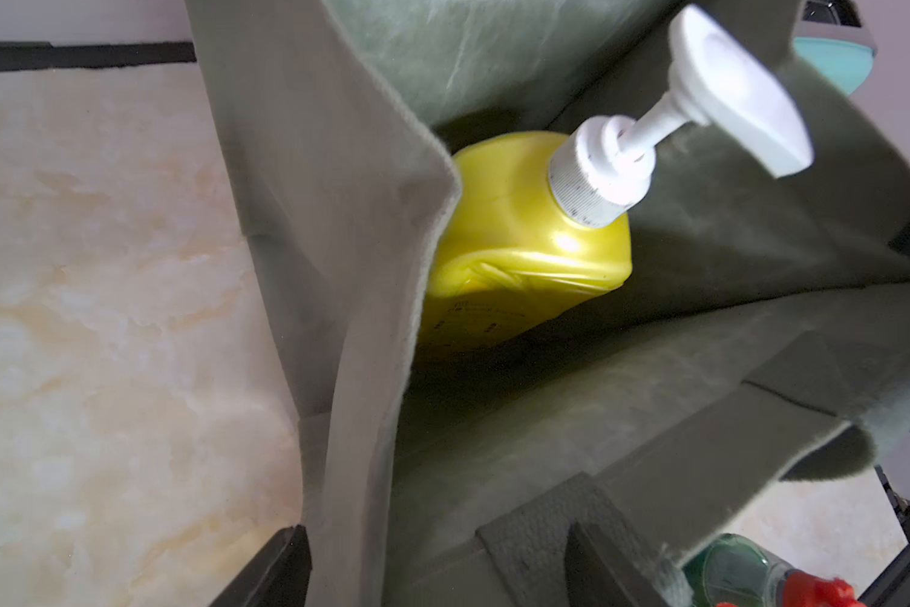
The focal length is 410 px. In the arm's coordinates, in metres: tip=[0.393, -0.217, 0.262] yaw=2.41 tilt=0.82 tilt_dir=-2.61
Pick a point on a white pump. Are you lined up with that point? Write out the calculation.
White pump: pixel (725, 91)
Going straight down, the gripper lands at: (339, 485)
Offset right in the picture ≈ 0.071 m
Offset up in the picture ≈ 0.109 m
Picture right, in the arm's axes = (cos(yaw), sin(yaw)) = (cos(2.41), sin(2.41)) = (-0.744, 0.668)
Picture up, in the arm's axes = (-sin(yaw), cos(yaw)) = (-0.668, -0.744)
Move = offset right × picture right + offset up × picture up = 0.071 × (-0.744, 0.668) + 0.109 × (-0.668, -0.744) = (-0.126, -0.034) m
Target = tip + move = (0.393, -0.217) + (-0.126, -0.034) = (0.267, -0.251) m
Length of the move = √((-0.126)² + (-0.034)²) = 0.131 m
Lined up (within 0.02 m)? 0.131 ≥ 0.02, so no
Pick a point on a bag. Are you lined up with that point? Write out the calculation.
Bag: pixel (753, 368)
Going straight down, the gripper lands at: (339, 485)
Offset right in the picture ≈ 0.113 m
Offset up in the picture ≈ 0.046 m
Picture right, in the arm's axes = (cos(yaw), sin(yaw)) = (cos(2.41), sin(2.41)) = (-0.744, 0.668)
Picture up, in the arm's axes = (-sin(yaw), cos(yaw)) = (-0.668, -0.744)
Move = offset right × picture right + offset up × picture up = 0.113 × (-0.744, 0.668) + 0.046 × (-0.668, -0.744) = (-0.115, 0.041) m
Target = tip + move = (0.393, -0.217) + (-0.115, 0.041) = (0.278, -0.176) m
Length of the move = √((-0.115)² + 0.041²) = 0.122 m
Lined up (within 0.02 m)? 0.122 ≥ 0.02, so no
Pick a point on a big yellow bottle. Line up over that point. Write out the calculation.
Big yellow bottle: pixel (535, 239)
Going straight down, the gripper lands at: (339, 485)
Offset right in the picture ≈ 0.054 m
Offset up in the picture ≈ 0.101 m
Picture right, in the arm's axes = (cos(yaw), sin(yaw)) = (cos(2.41), sin(2.41)) = (-0.744, 0.668)
Picture up, in the arm's axes = (-sin(yaw), cos(yaw)) = (-0.668, -0.744)
Move = offset right × picture right + offset up × picture up = 0.054 × (-0.744, 0.668) + 0.101 × (-0.668, -0.744) = (-0.108, -0.039) m
Target = tip + move = (0.393, -0.217) + (-0.108, -0.039) = (0.285, -0.256) m
Length of the move = √((-0.108)² + (-0.039)²) = 0.115 m
Lined up before moving (within 0.02 m)? 0.115 ≥ 0.02, so no
